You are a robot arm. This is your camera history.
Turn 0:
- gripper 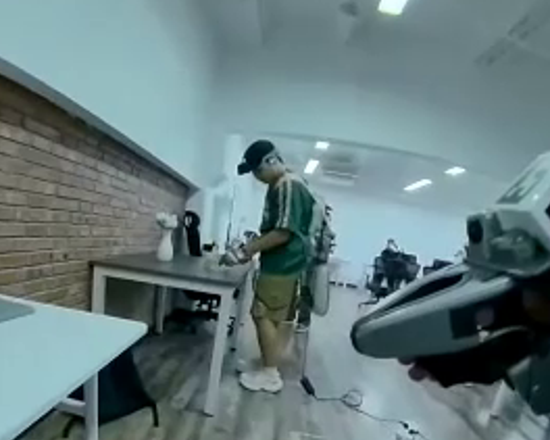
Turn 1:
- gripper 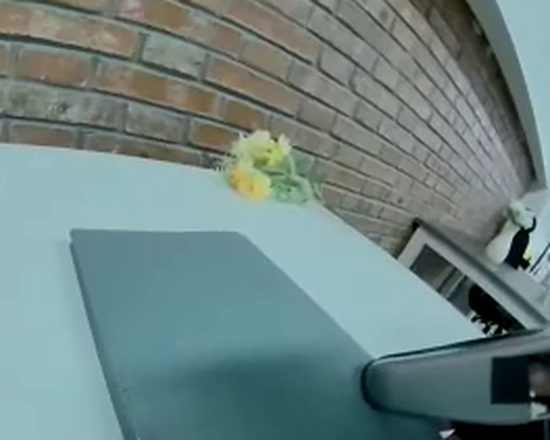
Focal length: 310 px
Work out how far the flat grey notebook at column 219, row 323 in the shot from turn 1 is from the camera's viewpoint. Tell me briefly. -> 0.14 meters or so.
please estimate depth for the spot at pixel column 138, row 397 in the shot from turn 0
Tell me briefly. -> Roughly 1.36 meters.
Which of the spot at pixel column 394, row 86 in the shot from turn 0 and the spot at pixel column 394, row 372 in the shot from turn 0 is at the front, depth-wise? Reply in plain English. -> Going with the spot at pixel column 394, row 372 in the shot from turn 0.
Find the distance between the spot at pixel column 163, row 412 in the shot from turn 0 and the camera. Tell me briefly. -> 1.37 meters.
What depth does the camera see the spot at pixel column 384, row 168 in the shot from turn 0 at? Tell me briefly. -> Close to 4.80 meters.
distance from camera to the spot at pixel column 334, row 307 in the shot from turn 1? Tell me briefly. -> Estimated at 0.26 meters.
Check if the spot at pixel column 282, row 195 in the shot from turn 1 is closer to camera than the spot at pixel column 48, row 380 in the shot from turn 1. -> No
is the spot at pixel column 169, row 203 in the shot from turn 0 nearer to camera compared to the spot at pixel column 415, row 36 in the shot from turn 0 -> Yes
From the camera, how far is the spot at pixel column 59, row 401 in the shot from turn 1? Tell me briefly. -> About 0.09 meters.
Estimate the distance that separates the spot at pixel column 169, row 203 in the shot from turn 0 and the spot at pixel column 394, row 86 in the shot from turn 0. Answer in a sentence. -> The distance is about 2.65 meters.
